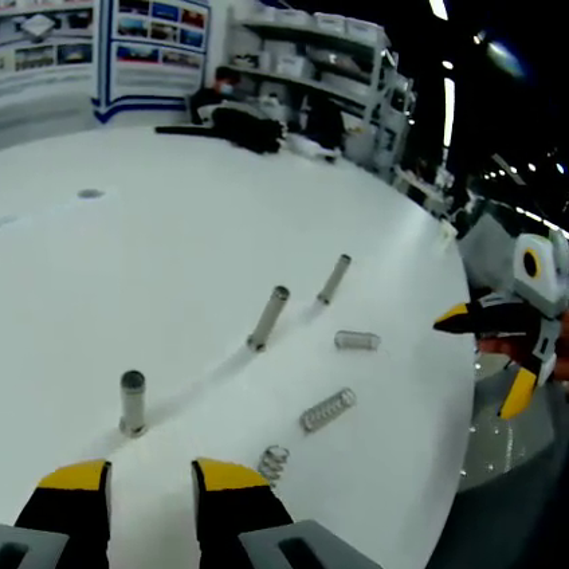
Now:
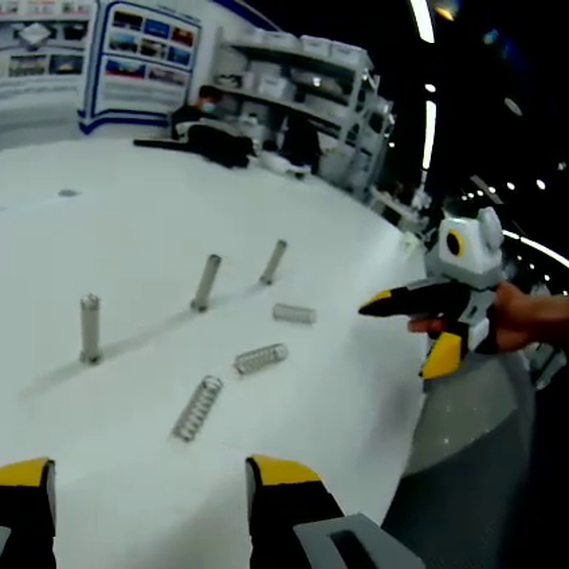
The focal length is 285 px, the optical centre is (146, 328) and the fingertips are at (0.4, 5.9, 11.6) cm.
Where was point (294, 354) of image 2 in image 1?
[360, 395]
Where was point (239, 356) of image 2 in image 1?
[306, 412]
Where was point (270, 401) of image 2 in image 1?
[336, 461]
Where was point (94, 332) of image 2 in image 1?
[139, 409]
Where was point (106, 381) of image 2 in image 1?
[155, 453]
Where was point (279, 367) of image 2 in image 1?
[347, 414]
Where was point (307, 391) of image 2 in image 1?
[373, 440]
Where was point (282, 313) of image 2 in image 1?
[344, 341]
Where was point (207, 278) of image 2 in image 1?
[270, 314]
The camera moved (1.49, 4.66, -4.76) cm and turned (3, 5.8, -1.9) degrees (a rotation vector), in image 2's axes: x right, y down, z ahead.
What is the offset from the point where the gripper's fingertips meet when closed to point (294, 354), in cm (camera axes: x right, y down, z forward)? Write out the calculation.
Same point in image 1: (360, 395)
Lens distortion: too large to triangulate
Depth by eye ≈ 24.8 cm
Right of the camera ≈ 14.3 cm
Down from the camera ≈ 2.5 cm
Offset = (right, down, depth) - fingertips = (14.3, 2.5, 24.8) - (0.4, 5.9, 11.6) = (13.9, -3.4, 13.2) cm
Between the fingers? no
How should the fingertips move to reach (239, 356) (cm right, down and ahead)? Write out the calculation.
Same point in image 1: (306, 412)
Lens distortion: too large to triangulate
Depth by eye ≈ 22.4 cm
Right of the camera ≈ 7.6 cm
Down from the camera ≈ 2.3 cm
Offset = (right, down, depth) - fingertips = (7.6, 2.3, 22.4) - (0.4, 5.9, 11.6) = (7.2, -3.6, 10.8) cm
Between the fingers? no
